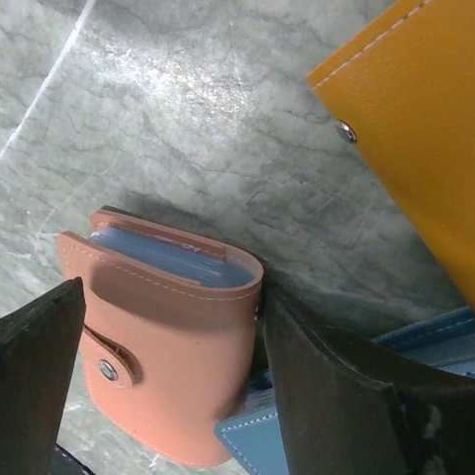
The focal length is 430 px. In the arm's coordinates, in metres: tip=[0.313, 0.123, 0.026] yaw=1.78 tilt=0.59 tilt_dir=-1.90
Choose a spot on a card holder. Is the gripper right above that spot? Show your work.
Card holder: at (169, 327)
Where the gripper would land: (171, 289)
Error right in the picture ≈ 0.005 m
Error up in the picture ≈ -0.006 m
Picture right, in the arm's axes = (cos(yaw), sin(yaw)) = (cos(1.78), sin(1.78)) = (-0.208, 0.978)
Picture up, in the arm's axes = (-sin(yaw), cos(yaw)) = (-0.978, -0.208)
Move = error right × picture right + error up × picture up = 0.005 × (-0.208, 0.978) + (-0.006) × (-0.978, -0.208) = (0.005, 0.006) m
New position = tip + move = (0.313, 0.123) + (0.005, 0.006) = (0.318, 0.129) m
Distance to move = √(0.005² + 0.006²) = 0.008 m
Lined up (within 0.02 m)? 0.008 < 0.02, so yes
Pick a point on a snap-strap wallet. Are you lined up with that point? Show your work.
Snap-strap wallet: at (446, 341)
Where the gripper would land: (171, 289)
Error right in the picture ≈ 0.083 m
Error up in the picture ≈ 0.006 m, ignoring height (the point only appears below the landing spot because of the viewpoint)
Picture right, in the arm's axes = (cos(yaw), sin(yaw)) = (cos(1.78), sin(1.78)) = (-0.208, 0.978)
Picture up, in the arm's axes = (-sin(yaw), cos(yaw)) = (-0.978, -0.208)
Move = error right × picture right + error up × picture up = 0.083 × (-0.208, 0.978) + 0.006 × (-0.978, -0.208) = (-0.023, 0.080) m
New position = tip + move = (0.313, 0.123) + (-0.023, 0.080) = (0.290, 0.203) m
Distance to move = √((-0.023)² + 0.080²) = 0.083 m
Lined up (within 0.02 m)? 0.083 ≥ 0.02, so no
